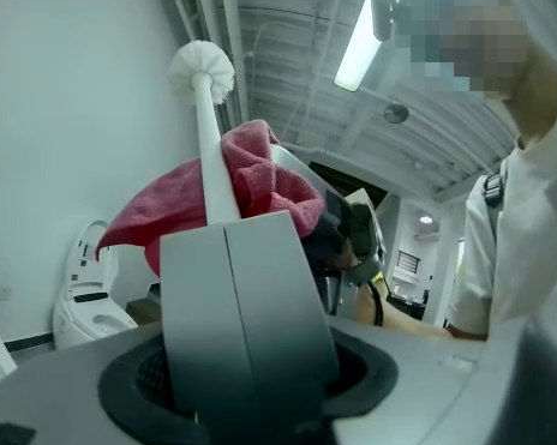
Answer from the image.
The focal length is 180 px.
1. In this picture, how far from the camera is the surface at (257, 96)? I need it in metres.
2.088
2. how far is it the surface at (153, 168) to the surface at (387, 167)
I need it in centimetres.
303.4
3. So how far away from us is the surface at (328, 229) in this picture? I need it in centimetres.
14.2
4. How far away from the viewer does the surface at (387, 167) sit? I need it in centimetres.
253.6
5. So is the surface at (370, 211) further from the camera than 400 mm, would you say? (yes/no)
no
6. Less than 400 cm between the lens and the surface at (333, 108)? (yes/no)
yes
